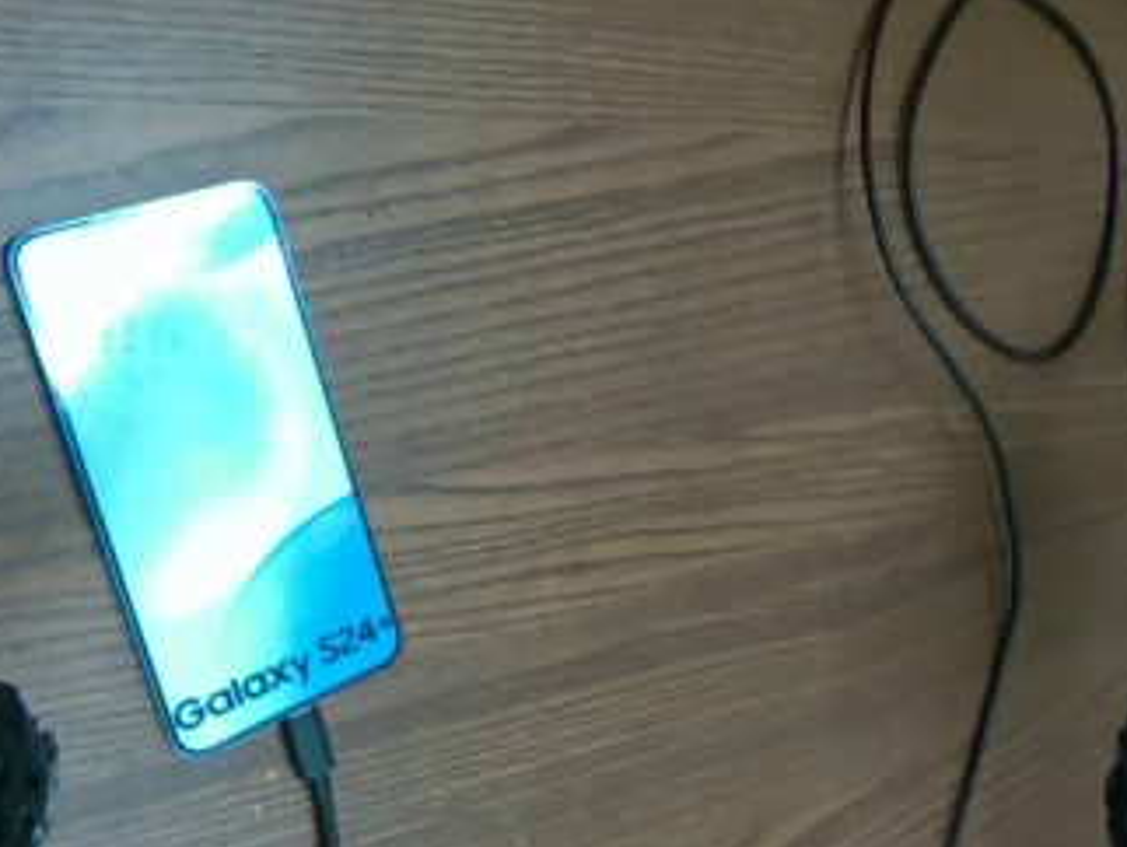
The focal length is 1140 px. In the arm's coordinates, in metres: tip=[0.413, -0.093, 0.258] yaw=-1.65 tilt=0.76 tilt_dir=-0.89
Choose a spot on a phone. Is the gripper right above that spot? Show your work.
Phone: at (159, 295)
Where the gripper would land: (49, 489)
Gap right in the picture ~ 0.026 m
Gap up in the picture ~ 0.054 m
Picture right, in the arm's axes = (cos(yaw), sin(yaw)) = (cos(-1.65), sin(-1.65)) = (-0.079, -0.997)
Picture up, in the arm's axes = (-sin(yaw), cos(yaw)) = (0.997, -0.079)
Move = gap right * picture right + gap up * picture up = 0.026 * (-0.079, -0.997) + 0.054 * (0.997, -0.079) = (0.052, -0.030) m
Goal = tip + move = (0.413, -0.093) + (0.052, -0.030) = (0.465, -0.123) m
Length of the move = sqrt(0.052**2 + (-0.030)**2) = 0.060 m
Lined up (within 0.02 m)? 0.060 >= 0.02, so no
